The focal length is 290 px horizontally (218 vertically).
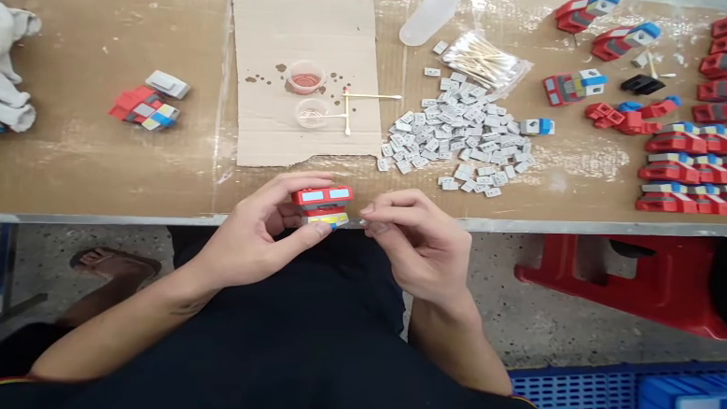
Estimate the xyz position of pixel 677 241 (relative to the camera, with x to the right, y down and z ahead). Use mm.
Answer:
(833, 115, 974)

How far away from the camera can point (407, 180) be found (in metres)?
0.34

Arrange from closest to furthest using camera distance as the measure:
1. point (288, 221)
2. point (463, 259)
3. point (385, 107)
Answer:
point (463, 259) → point (288, 221) → point (385, 107)

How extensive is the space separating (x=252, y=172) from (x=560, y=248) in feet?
4.00

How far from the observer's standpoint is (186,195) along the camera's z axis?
284 mm

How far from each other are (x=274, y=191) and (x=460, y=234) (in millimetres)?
142

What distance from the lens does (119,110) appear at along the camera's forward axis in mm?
221

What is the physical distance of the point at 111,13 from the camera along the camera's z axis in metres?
0.22

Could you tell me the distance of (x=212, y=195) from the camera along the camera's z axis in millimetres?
292

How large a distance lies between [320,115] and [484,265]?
119.3 cm

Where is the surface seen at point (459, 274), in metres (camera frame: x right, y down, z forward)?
(0.068, 0.066, 0.250)

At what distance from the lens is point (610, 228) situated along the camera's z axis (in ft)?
1.46

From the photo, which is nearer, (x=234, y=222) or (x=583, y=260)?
(x=234, y=222)

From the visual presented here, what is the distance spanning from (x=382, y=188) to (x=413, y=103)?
134 mm

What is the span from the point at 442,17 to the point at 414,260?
29.2 centimetres

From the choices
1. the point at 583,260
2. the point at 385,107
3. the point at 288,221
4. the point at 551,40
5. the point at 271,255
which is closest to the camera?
the point at 271,255

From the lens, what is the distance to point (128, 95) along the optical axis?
8.62 inches

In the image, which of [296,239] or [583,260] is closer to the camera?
[296,239]

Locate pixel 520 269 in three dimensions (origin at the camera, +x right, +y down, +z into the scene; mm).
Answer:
(588, 314, 1327)

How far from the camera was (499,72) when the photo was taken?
33.4 centimetres

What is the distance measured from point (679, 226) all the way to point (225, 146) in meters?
0.60

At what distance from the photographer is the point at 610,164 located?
42.2 cm
